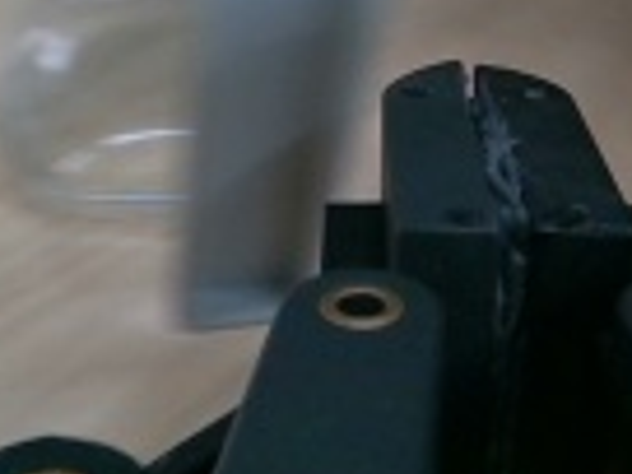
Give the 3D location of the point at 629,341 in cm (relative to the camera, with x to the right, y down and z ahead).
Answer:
(2.3, 0.7, 7.2)

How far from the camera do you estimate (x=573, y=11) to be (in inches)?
9.97

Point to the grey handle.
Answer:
[276,76]

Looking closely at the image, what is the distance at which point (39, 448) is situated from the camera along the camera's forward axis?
6.7 centimetres

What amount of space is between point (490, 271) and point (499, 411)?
1.2cm

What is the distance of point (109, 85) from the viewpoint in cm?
21.1

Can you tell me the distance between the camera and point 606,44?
0.246 meters

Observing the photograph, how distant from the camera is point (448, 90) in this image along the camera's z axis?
11.0 cm

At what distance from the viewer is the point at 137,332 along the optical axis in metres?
0.177

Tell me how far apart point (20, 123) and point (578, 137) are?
0.135 metres

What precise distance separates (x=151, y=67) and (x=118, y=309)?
2.42 inches

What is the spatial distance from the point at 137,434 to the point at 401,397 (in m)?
0.107

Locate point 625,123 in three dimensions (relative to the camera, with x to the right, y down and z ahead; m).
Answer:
(0.072, -0.027, 0.229)

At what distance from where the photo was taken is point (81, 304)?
0.587 ft

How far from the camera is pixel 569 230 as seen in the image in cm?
8.2
